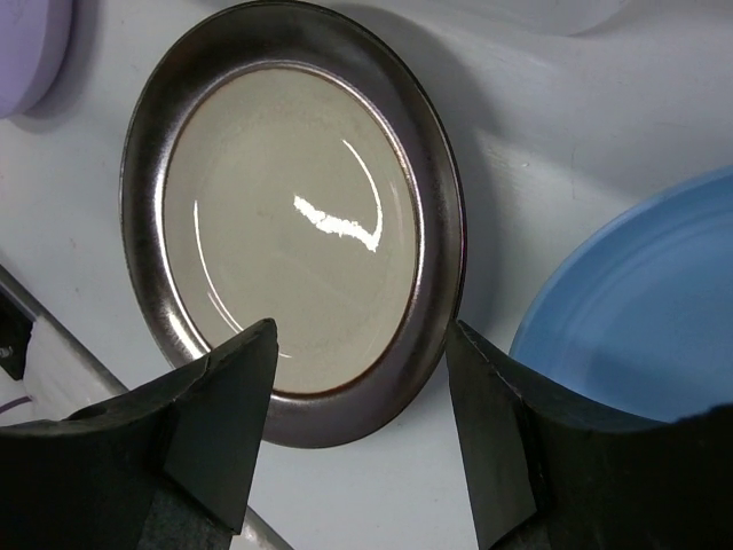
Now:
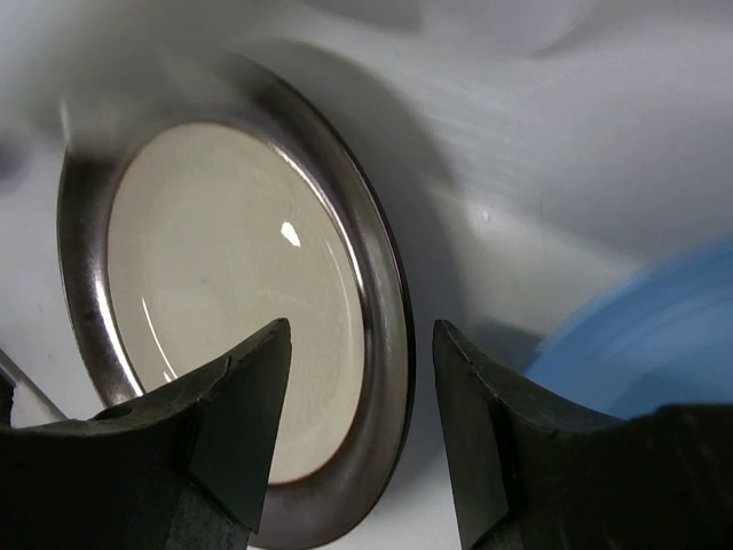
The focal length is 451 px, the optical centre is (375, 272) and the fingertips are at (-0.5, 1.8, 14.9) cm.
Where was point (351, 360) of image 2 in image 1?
[399, 281]
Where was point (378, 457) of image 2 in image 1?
[421, 363]
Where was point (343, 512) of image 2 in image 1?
[382, 406]
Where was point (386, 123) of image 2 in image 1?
[447, 80]
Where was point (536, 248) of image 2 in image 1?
[566, 190]
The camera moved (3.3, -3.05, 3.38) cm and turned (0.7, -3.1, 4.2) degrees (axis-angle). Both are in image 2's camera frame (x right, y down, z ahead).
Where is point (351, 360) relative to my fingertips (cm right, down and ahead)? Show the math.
In image 1: (399, 281)
Lens distortion: small
Without the rotation = (399, 281) rotated by (-0.7, 3.1, -4.2) degrees = (424, 284)
Disparity in y = 284 - 360 = -76 px
Pixels from centre = 284 - 272 = 12 px
Depth = (focal length * move down - pixels from centre * move ahead) / disparity = (451 * (-3.05) - 12 * 3.38) / (-76) = (-1375.55 - 40.56) / (-76) = -1416.11 / (-76) = 18.6 cm
Right of the camera = (x - centre x) * depth / focal length = (351 - 375) * 18.6 / 451 = -1.0 cm
Down from the camera = (y - centre y) * depth / focal length = (360 - 272) * 18.6 / 451 = 3.6 cm
From the fingertips = (right, down, depth) - fingertips = (-1.0, 3.6, 18.6) - (-0.5, 1.8, 14.9) = (-0.5, 1.8, 3.7) cm
Between the fingers? no
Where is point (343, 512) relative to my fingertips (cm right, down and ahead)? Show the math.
In image 1: (382, 406)
Lens distortion: small
Without the rotation = (382, 406) rotated by (-0.7, 3.1, -4.2) degrees = (417, 411)
Disparity in y = 411 - 512 = -101 px
Pixels from centre = 411 - 272 = 139 px
Depth = (focal length * move down - pixels from centre * move ahead) / disparity = (451 * (-3.05) - 139 * 3.38) / (-101) = (-1375.55 - 469.82) / (-101) = -1845.37 / (-101) = 18.3 cm
Right of the camera = (x - centre x) * depth / focal length = (343 - 375) * 18.3 / 451 = -1.3 cm
Down from the camera = (y - centre y) * depth / focal length = (512 - 272) * 18.3 / 451 = 9.7 cm
From the fingertips = (right, down, depth) - fingertips = (-1.3, 9.7, 18.3) - (-0.5, 1.8, 14.9) = (-0.8, 7.9, 3.4) cm
Between the fingers? no
